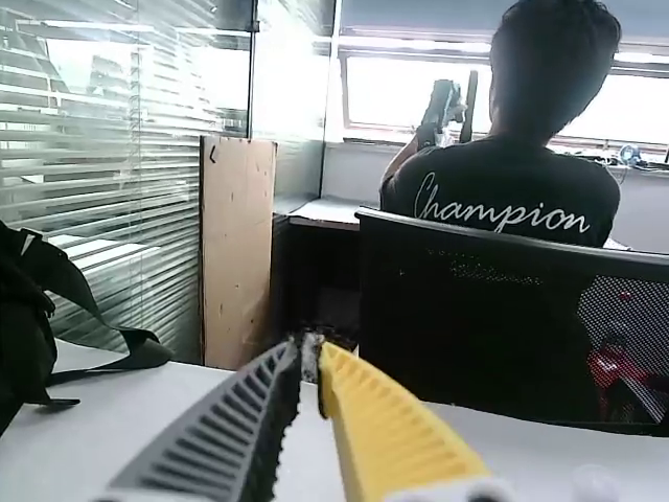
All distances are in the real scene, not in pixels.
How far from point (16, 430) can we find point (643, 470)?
0.478 meters

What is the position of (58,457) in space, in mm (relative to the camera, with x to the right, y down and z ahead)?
(-182, 141, 320)

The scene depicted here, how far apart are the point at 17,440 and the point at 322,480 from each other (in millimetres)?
213

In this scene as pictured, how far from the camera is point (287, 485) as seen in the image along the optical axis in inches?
12.69

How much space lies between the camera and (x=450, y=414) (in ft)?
1.347

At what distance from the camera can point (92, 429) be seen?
0.346 metres

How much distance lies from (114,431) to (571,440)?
0.365m

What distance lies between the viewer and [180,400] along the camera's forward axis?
0.386 metres

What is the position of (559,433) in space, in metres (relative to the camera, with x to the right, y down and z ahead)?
(0.198, 0.158, 0.405)

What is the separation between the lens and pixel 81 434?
0.340 meters

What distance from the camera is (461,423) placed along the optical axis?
0.402 meters

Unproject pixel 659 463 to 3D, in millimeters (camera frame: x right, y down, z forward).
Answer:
(271, 177, 384)

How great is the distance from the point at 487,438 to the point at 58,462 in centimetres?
31.9

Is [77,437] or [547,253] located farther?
[547,253]

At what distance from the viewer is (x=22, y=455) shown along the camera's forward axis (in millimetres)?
317

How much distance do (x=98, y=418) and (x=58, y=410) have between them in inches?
1.29

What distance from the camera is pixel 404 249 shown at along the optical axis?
1.915ft

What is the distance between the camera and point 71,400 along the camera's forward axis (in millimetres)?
369

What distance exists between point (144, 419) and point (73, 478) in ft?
0.206
